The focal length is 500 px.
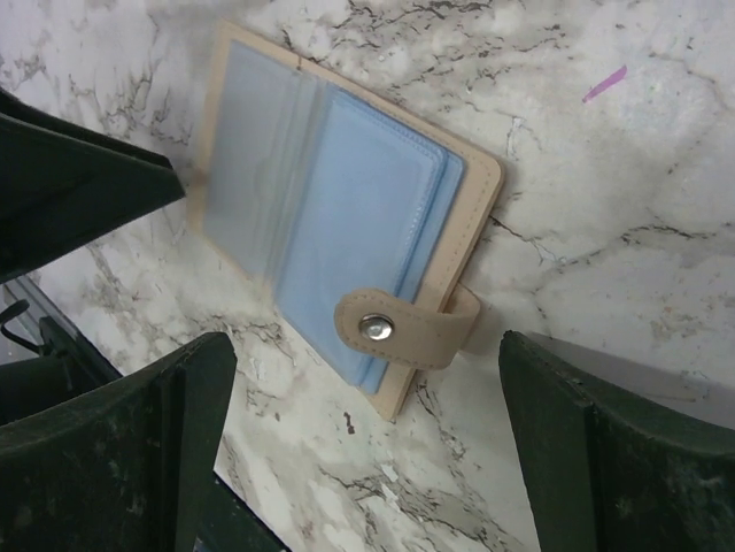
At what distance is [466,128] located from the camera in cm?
15.3

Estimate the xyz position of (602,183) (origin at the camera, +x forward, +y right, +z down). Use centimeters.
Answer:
(12.7, 6.1, -2.4)

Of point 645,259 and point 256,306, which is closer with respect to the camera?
point 645,259

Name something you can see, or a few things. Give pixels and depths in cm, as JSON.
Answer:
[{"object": "metal snap", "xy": [384, 328], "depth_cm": 14.2}]

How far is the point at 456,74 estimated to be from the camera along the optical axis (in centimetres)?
15.3

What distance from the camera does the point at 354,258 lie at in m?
0.19

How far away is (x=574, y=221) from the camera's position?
0.437 feet

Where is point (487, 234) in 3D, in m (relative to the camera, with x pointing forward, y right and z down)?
(0.153, 0.037, -0.013)

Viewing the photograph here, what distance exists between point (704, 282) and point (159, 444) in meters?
0.13

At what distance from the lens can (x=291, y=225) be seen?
221 mm

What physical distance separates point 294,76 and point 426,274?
0.10m

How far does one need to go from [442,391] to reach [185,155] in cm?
19.8

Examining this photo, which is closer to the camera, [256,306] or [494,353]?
[494,353]

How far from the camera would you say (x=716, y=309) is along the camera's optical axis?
0.11 metres

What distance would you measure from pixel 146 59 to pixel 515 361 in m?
0.28

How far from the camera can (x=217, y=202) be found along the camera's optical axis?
26.1 centimetres

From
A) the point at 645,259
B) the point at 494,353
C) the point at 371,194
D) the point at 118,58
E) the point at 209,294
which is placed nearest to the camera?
the point at 645,259

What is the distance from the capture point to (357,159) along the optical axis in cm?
18.7
